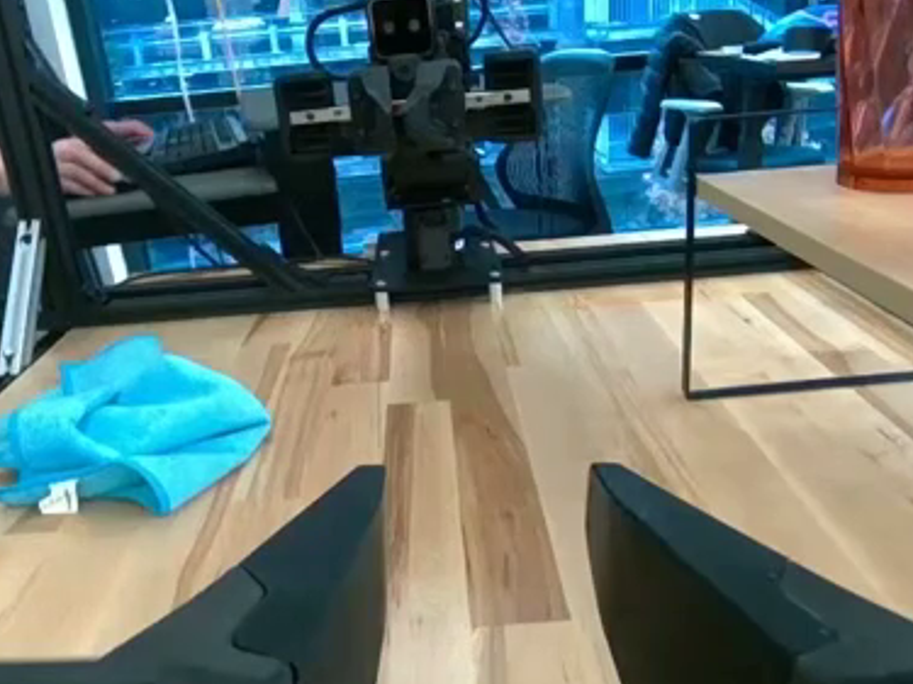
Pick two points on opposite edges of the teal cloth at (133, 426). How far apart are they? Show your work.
True size ≈ 14.5 cm
Edges: (11, 505), (218, 372)
Apparent size = √((218 - 11)² + (505 - 372)²) = 246 px
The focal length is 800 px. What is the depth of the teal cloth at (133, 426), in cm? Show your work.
Depth = focal length · true size / apparent size = 800 · 14.5 / 246 = 47.2 cm
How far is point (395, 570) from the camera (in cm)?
39.1
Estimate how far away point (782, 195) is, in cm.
41.5
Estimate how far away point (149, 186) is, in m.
0.738
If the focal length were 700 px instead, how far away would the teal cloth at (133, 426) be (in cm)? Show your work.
Depth = focal length · true size / apparent size = 700 · 14.5 / 246 = 41.3 cm
